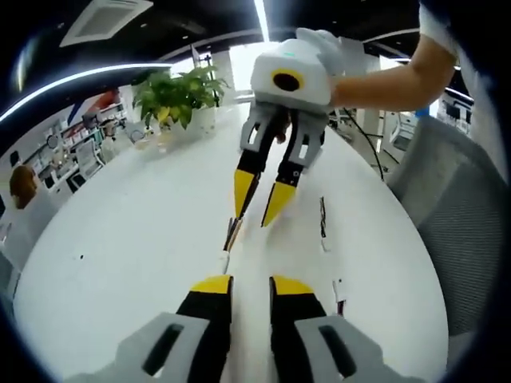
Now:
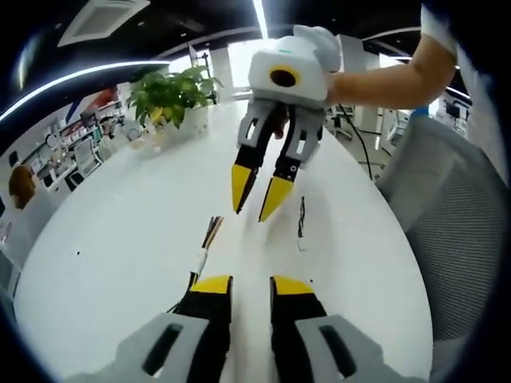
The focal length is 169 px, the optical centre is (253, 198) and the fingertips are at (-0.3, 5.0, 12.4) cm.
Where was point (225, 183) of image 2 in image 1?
[229, 188]
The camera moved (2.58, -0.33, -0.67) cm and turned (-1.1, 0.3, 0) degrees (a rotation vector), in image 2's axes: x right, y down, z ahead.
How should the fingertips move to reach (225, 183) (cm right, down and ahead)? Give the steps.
In image 1: (229, 188)
Lens distortion: small
Corrected for the turn = (229, 188) rotated by (1.1, -0.3, 0) degrees = (228, 185)
Shift in x = 228 − 225 = 3 px, too small to triangulate
Estimated depth ≈ 31.7 cm
Right of the camera = (x − centre x) × depth ÷ focal length = (225 − 253) × 31.7 ÷ 169 = -5.3 cm
Down from the camera = (y − centre y) × depth ÷ focal length = (183 − 198) × 31.7 ÷ 169 = -2.8 cm
Offset = (right, down, depth) − fingertips = (-5.3, -2.8, 31.7) − (-0.3, 5.0, 12.4) = (-5.0, -7.8, 19.3) cm
Between the fingers? no
